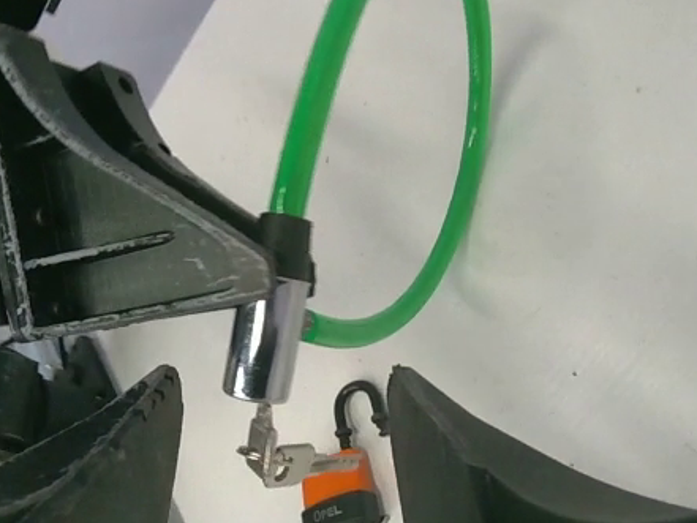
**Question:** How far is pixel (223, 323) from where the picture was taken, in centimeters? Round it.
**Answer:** 48 centimeters

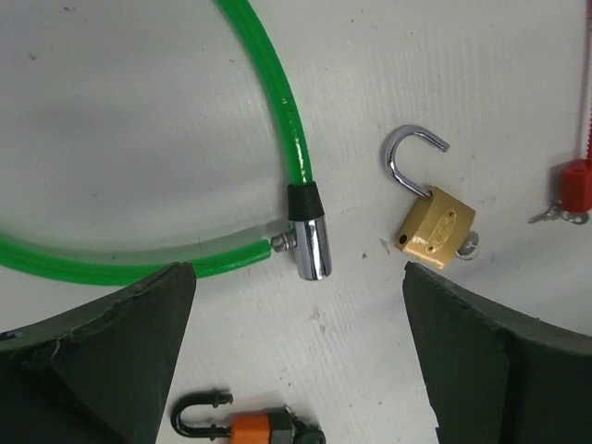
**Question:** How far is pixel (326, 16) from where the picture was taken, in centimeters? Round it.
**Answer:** 19 centimeters

